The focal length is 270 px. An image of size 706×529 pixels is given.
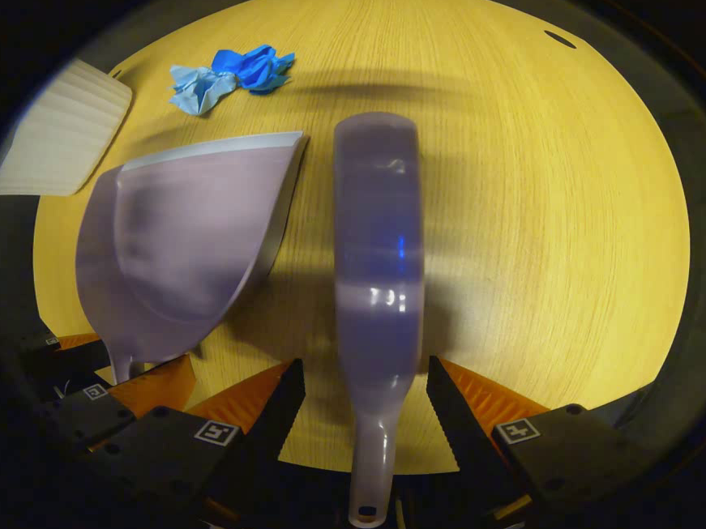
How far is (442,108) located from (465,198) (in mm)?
72

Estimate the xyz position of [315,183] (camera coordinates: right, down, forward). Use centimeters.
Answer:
(-2.3, -5.7, 15.2)

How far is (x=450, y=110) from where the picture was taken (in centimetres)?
13.3

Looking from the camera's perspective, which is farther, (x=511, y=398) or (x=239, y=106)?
(x=239, y=106)

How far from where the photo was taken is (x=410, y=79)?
5.33 inches

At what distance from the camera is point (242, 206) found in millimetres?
160

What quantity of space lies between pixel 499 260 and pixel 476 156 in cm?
7.3

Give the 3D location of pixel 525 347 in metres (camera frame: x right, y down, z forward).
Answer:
(0.113, 0.062, 0.135)

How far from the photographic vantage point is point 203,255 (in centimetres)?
16.5

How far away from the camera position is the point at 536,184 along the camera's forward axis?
5.02 inches

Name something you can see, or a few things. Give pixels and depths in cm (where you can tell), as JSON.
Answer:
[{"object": "lilac broom", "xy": [378, 245]}, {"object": "dustpan", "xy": [187, 237], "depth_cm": 16.6}]

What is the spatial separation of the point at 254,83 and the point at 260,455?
246mm

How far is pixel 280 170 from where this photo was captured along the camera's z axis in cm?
15.5

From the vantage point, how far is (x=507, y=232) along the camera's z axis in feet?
0.438

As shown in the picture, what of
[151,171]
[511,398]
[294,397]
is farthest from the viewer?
[151,171]

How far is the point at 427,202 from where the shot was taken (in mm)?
142

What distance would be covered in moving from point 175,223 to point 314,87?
0.157 metres

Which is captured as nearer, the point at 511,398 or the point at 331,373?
the point at 511,398
